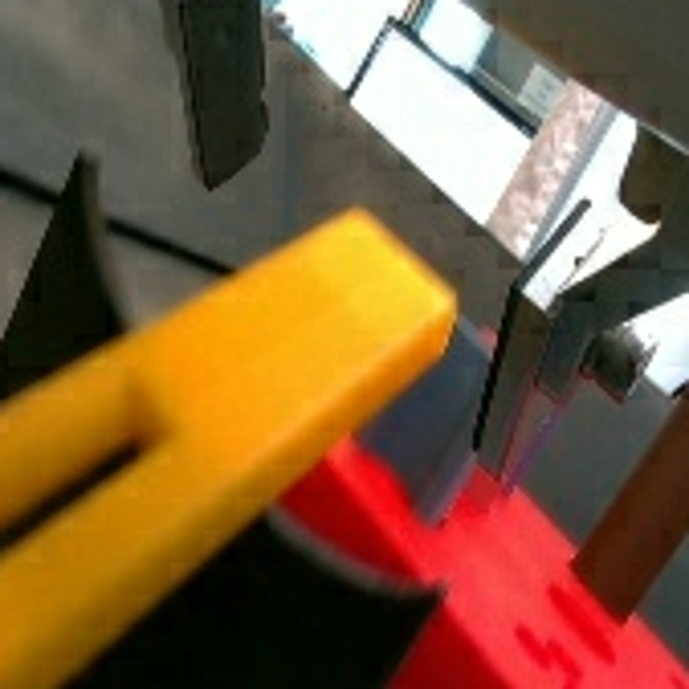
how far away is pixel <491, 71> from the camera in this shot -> 369.0 cm
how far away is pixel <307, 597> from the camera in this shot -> 12.3 cm
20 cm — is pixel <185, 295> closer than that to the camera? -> No
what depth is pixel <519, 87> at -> 365.2 cm
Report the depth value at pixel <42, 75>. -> 36.2 cm
